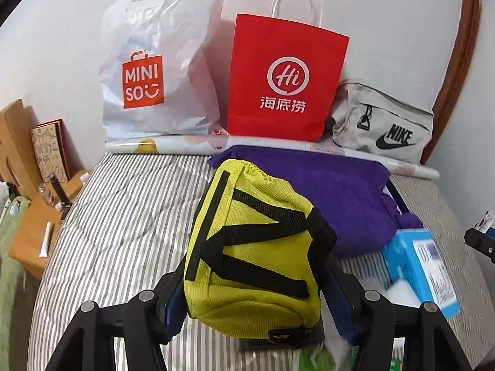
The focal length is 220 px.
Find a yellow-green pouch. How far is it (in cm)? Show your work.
Pixel: (248, 252)
Endpoints: (189, 239), (324, 265)
Span in pixels = sqrt((324 - 189)^2 + (265 - 239)^2) = 137 px
Real span: about 6.5 cm
Depth = focal length * real span / span in pixels = 220 * 6.5 / 137 = 10.4 cm
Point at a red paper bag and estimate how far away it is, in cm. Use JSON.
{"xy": [283, 77], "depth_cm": 37.8}
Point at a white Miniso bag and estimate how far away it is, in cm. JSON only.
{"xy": [154, 70], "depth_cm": 28.5}
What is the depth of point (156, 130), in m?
0.36
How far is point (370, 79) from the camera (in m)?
0.49
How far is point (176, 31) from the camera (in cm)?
26.1
